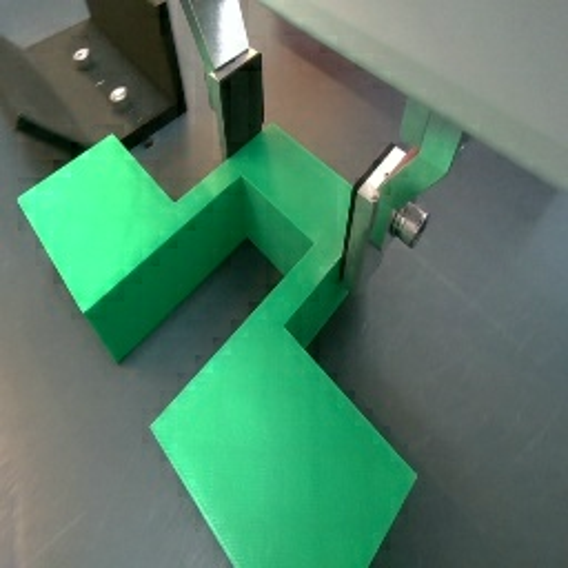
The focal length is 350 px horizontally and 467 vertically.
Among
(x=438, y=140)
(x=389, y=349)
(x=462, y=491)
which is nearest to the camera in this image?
(x=438, y=140)

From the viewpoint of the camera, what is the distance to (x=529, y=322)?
0.14 meters

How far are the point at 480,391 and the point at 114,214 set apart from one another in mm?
157

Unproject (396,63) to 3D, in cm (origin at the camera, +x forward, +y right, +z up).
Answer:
(7.2, 2.5, 3.5)

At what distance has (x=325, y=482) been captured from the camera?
0.10 meters

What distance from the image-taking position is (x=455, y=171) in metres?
0.19

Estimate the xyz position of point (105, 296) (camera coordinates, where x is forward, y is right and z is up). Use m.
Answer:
(0.127, -0.064, -0.004)

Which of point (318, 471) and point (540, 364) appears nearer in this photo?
point (318, 471)

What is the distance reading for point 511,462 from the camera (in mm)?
121

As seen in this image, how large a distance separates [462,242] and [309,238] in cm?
8.1

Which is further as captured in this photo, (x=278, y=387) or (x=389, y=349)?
(x=389, y=349)

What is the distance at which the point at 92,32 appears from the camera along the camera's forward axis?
24.9cm

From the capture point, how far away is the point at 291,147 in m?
0.16

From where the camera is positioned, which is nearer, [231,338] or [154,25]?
[231,338]

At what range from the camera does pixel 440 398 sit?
0.13 m

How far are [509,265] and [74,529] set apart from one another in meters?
0.19

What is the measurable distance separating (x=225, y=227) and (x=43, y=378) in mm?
88

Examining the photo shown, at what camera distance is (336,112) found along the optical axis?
0.21 metres

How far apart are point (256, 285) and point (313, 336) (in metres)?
0.03

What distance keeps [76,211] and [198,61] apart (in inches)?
5.47

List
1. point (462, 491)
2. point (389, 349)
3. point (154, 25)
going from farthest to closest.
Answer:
point (154, 25), point (389, 349), point (462, 491)

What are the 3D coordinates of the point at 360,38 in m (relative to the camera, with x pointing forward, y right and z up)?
(0.076, 0.018, 0.040)

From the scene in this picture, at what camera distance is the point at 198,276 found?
158mm
